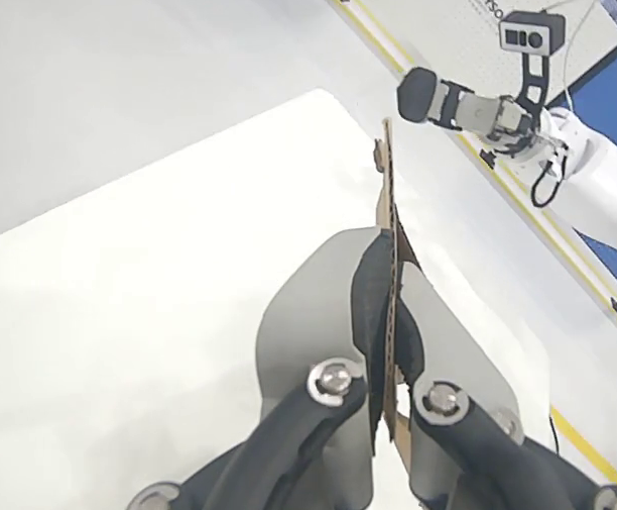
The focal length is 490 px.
Query: I'd like the distance from the camera to the spot at [547, 51]. Measure in cm. Just the number.
Result: 47.8
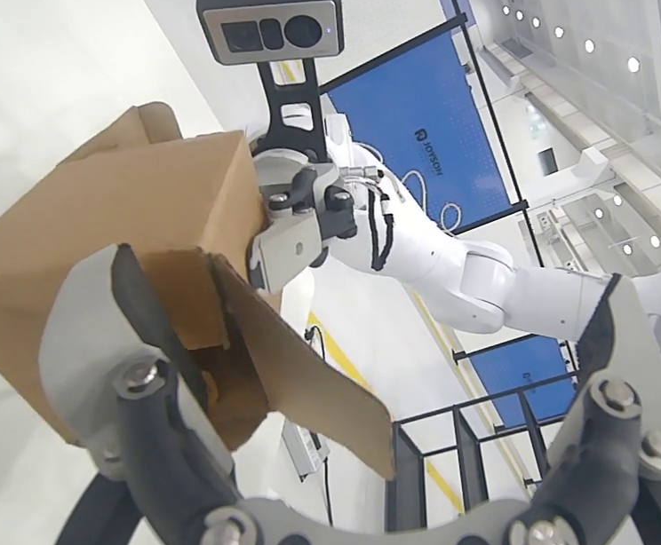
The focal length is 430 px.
Query: I'd like the distance from the camera to the spot at [94, 404]. Measure in cm. Just the number.
Result: 8.0
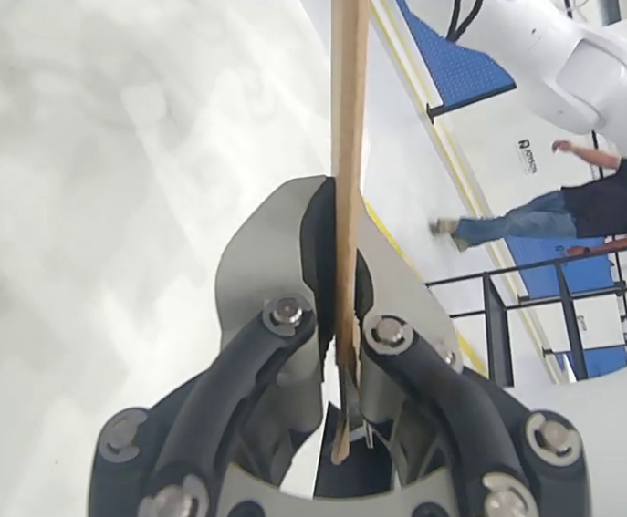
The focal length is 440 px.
Query: I'd like the distance from the camera to the spot at [256, 196]. Measure in cm. Just the number.
Result: 41.8
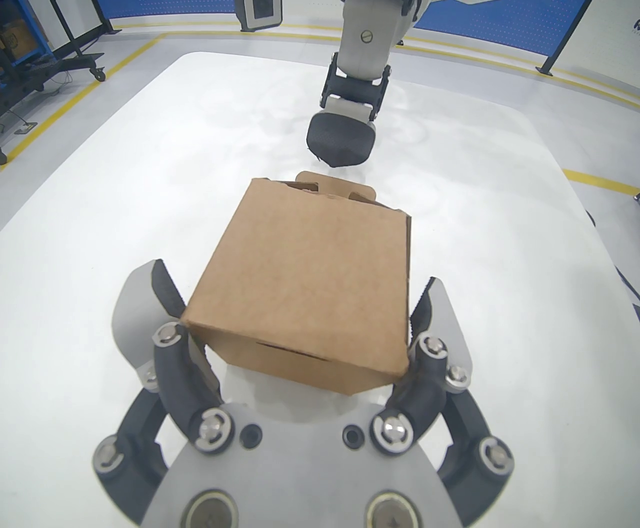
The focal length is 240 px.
Query: I'd like the distance from the camera to the spot at [256, 345]. Measure in cm. Just the number.
Result: 8.5
